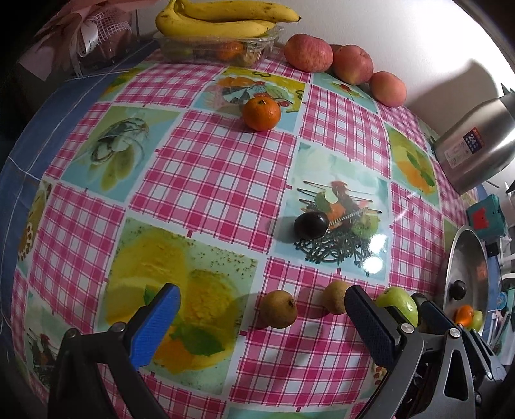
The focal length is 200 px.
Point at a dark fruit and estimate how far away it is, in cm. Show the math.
Pixel: (310, 226)
Edges: (293, 226), (328, 224)
Size in the image = √((328 − 293)² + (226 − 224)²) = 35 px
Real size ≈ 2.7 cm
Distance = focal length × real size ÷ size in the image = 200 × 2.7 ÷ 35 = 15.4 cm
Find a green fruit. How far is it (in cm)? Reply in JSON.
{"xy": [394, 296], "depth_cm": 12.7}
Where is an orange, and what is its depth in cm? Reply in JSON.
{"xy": [260, 112], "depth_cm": 15.8}
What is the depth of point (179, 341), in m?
0.12
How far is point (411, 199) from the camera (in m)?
0.20
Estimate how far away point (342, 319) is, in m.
0.14
